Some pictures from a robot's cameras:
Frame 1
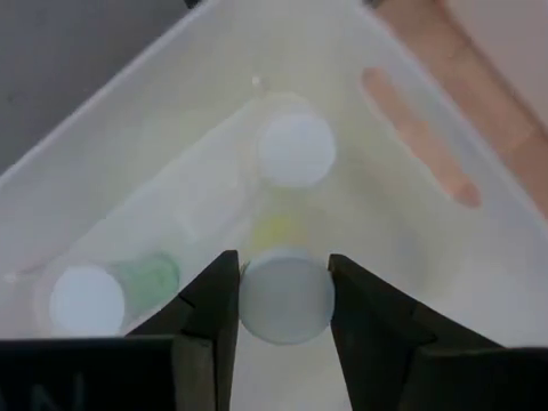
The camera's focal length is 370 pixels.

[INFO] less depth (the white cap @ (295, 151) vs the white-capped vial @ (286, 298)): white-capped vial
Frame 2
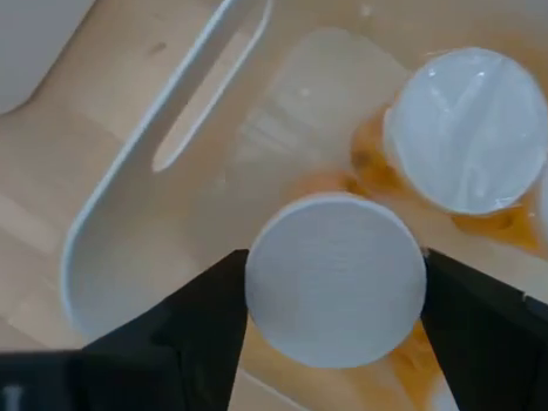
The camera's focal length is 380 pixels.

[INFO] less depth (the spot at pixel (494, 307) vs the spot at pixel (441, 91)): spot at pixel (494, 307)
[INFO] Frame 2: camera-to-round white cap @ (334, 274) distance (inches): 3.7
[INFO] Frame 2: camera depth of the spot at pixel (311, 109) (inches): 6.6
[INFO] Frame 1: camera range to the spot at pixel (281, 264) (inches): 3.8
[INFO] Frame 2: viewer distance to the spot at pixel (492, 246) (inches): 6.8
